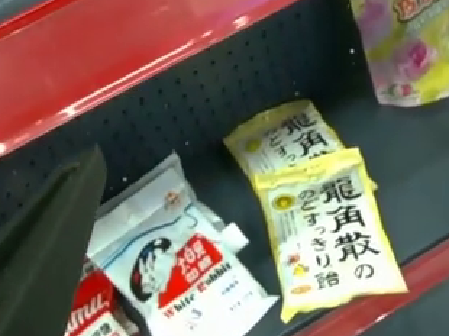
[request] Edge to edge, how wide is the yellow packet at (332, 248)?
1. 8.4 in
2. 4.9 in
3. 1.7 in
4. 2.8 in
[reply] 2.
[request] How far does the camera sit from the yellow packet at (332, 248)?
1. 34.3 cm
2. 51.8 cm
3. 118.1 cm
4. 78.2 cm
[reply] 2.
